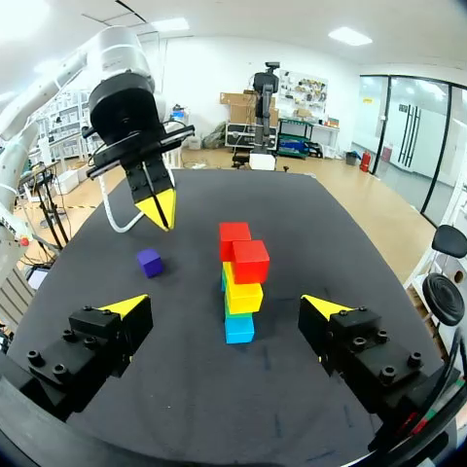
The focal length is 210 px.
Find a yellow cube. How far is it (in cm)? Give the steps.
Pixel: (244, 297)
Endpoints: (226, 288), (260, 285)
Size in pixels = sqrt((260 - 226)**2 + (288 - 285)**2) = 34 px
Real size ~ 3.2 cm
Depth = focal length * real size / size in pixels = 210 * 3.2 / 34 = 19.8 cm
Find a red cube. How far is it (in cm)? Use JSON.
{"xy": [251, 260], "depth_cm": 17.9}
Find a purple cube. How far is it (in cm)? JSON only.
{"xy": [150, 262], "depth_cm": 28.7}
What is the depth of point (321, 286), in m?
0.30
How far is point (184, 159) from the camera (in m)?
3.25
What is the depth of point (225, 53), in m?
2.95
